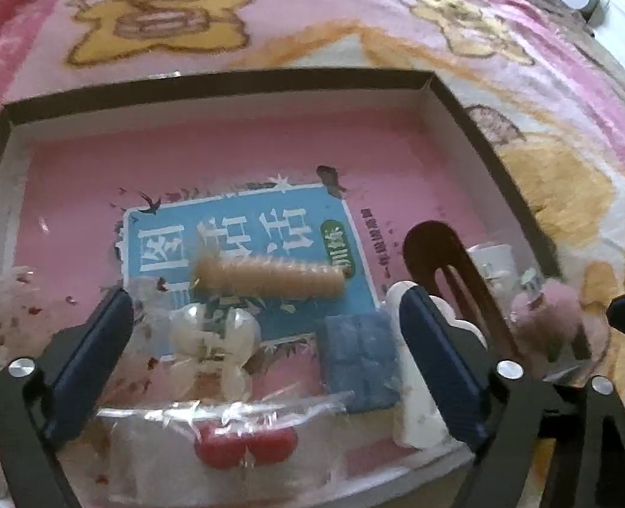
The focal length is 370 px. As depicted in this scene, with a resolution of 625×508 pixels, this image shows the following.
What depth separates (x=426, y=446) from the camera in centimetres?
13.6

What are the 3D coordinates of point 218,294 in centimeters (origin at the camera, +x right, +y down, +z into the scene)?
(-4.4, 2.0, 17.0)

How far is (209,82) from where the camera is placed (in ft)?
0.66

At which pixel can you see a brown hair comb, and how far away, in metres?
[451,270], 0.183 metres

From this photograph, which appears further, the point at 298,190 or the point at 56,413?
the point at 298,190

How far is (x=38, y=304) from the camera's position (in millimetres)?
115

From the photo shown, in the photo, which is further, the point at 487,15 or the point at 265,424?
the point at 487,15

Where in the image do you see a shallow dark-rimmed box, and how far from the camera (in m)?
(215, 82), 0.203 m

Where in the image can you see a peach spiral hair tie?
[270,276]

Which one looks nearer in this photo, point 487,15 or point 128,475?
point 128,475

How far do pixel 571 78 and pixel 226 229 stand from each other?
0.54 m

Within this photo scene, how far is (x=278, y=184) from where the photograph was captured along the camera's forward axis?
20.9cm

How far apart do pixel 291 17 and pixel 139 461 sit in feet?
1.20

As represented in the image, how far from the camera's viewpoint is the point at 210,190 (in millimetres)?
199

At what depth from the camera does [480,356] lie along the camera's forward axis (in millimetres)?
83

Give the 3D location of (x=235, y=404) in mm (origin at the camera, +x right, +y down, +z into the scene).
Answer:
(-25, 54, 121)

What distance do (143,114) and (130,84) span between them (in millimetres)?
22

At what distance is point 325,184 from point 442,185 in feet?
0.27

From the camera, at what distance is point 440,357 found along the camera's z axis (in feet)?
0.29

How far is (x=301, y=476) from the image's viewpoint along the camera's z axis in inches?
4.79
